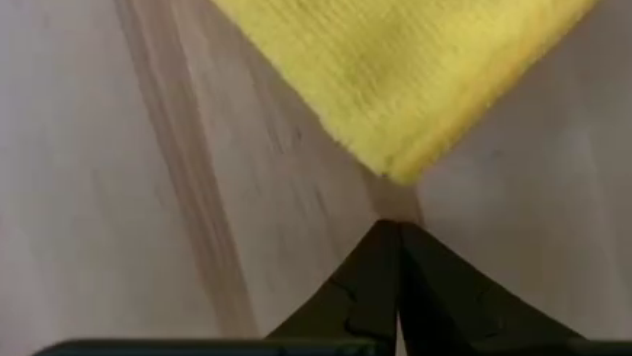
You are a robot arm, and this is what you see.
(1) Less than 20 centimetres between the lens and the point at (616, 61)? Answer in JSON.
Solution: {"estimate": true}
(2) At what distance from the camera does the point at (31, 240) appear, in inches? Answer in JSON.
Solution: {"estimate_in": 3.9}
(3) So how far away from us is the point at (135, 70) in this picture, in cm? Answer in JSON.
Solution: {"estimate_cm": 9.6}
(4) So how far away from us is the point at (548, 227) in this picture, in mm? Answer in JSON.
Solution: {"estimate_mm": 100}
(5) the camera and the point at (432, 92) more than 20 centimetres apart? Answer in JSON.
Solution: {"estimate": false}
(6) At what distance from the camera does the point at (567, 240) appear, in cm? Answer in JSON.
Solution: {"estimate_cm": 10.0}
